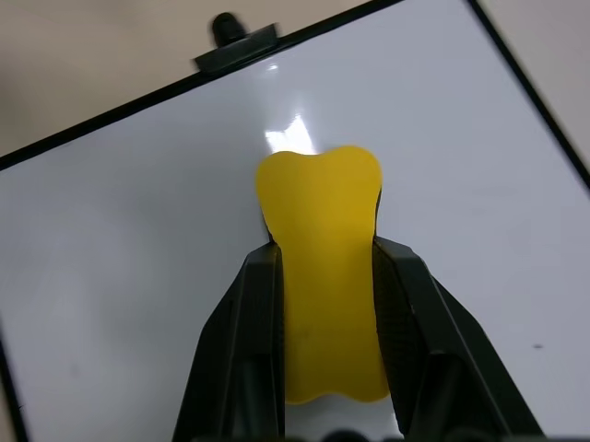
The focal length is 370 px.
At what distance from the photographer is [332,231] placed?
9.5 cm

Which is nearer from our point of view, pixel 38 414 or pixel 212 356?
pixel 212 356

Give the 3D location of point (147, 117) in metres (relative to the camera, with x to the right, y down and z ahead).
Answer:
(-0.049, -0.036, 0.125)

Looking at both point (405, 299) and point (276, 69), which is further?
point (276, 69)

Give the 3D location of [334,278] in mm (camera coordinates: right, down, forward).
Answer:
(11, 15, 93)

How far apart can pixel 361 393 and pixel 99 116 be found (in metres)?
0.122

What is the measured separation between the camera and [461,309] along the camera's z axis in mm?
69

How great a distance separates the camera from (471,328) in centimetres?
6.7

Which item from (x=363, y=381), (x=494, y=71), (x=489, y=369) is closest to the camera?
(x=489, y=369)

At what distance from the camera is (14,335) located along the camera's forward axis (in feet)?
0.377

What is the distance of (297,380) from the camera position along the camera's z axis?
85 mm

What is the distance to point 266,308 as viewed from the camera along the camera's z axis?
0.226 feet

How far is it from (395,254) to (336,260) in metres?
0.017

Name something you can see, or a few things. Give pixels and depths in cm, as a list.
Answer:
- eraser (324,268): 9.3 cm

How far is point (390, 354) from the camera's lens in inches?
3.09

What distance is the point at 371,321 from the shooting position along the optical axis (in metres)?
0.091

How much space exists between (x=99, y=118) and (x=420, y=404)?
13.0 centimetres

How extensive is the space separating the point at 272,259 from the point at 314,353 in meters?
0.026
